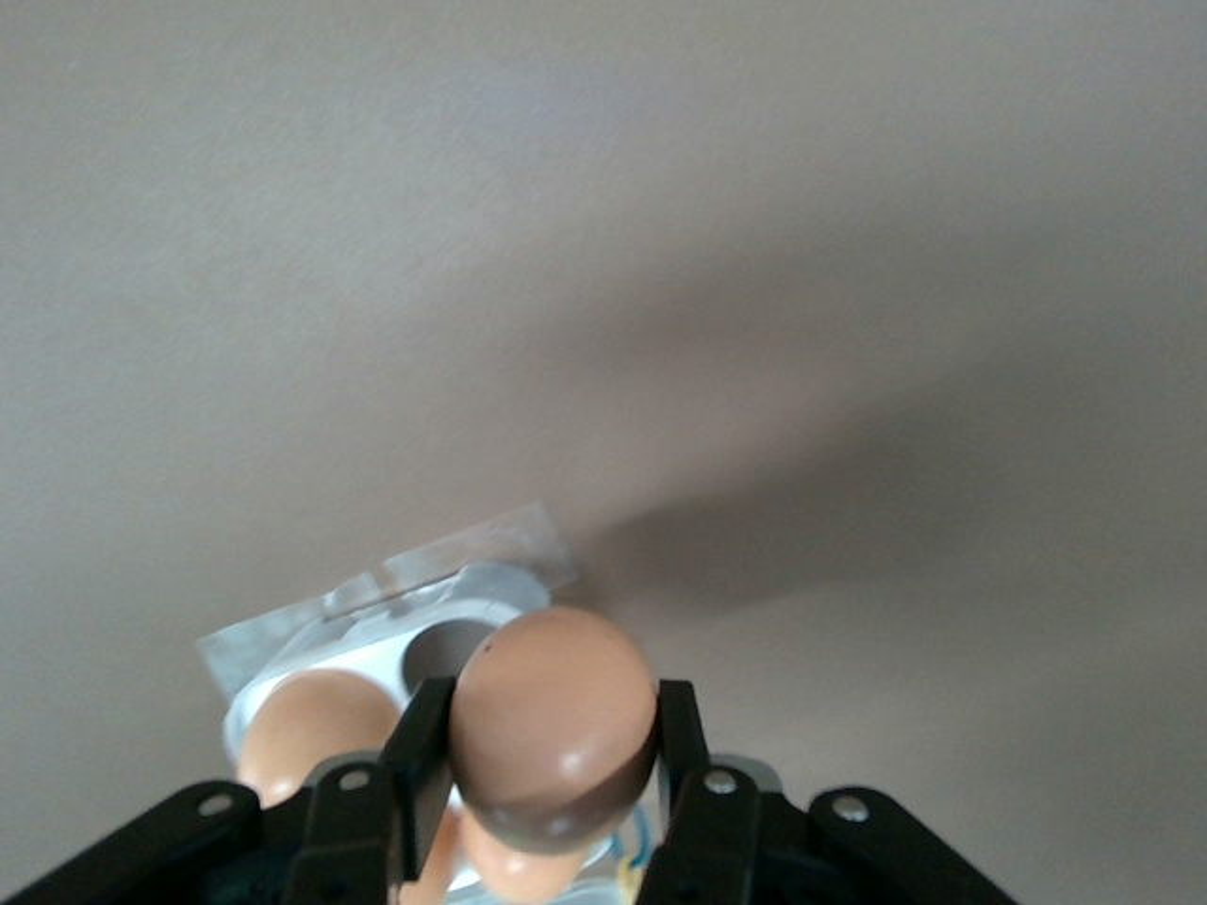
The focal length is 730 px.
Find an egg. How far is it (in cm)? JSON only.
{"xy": [555, 698], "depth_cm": 13.6}
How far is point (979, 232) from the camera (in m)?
0.215
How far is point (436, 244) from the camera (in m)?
0.218
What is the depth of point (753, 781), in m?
0.117
